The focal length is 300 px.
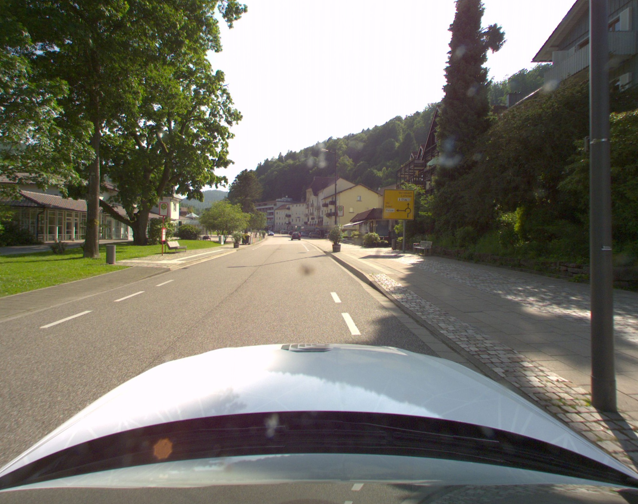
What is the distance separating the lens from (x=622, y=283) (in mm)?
7806

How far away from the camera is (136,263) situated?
13.0 metres

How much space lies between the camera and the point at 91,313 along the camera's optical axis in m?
5.68

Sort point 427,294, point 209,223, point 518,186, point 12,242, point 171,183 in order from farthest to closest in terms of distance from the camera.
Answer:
1. point 209,223
2. point 171,183
3. point 12,242
4. point 518,186
5. point 427,294

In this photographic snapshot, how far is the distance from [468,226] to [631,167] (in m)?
7.71

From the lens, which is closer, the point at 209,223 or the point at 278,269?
the point at 278,269

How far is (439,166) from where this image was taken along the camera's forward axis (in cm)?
2218

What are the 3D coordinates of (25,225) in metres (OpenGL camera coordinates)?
(-27.25, 2.40, -25.72)

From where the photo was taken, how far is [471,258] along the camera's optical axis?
13.8 m

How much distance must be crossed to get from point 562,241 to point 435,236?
11.3m

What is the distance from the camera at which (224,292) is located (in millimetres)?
7700

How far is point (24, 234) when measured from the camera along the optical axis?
23.7 meters

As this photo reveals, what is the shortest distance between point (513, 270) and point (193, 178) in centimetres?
2831

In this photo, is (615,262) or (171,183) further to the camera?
(171,183)

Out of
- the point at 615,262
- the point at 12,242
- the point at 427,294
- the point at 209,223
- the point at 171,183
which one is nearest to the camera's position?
the point at 427,294

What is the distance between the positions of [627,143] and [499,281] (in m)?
5.10

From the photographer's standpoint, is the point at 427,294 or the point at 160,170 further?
the point at 160,170

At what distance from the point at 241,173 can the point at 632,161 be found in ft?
237

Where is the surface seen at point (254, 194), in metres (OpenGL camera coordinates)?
(-16.20, 14.20, -72.37)

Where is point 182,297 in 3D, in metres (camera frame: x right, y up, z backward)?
(-3.27, -1.07, -6.96)

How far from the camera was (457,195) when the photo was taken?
18.6 meters

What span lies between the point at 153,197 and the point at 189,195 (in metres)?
9.58

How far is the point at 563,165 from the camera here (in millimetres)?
10859
